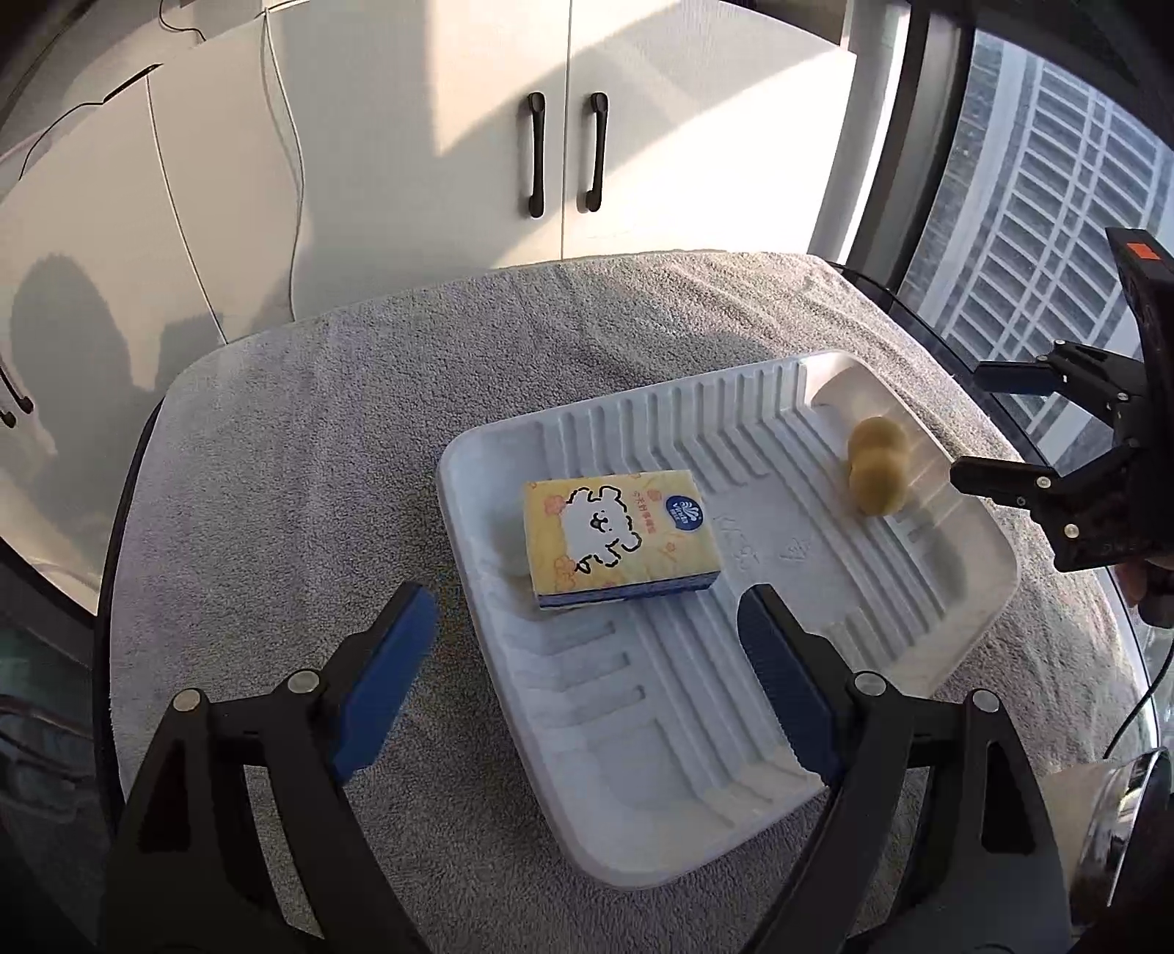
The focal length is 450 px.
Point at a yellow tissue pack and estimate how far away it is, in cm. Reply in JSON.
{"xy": [621, 534], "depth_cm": 17.6}
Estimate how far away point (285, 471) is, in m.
0.22
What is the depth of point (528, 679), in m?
0.15
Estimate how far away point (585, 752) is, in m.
0.14
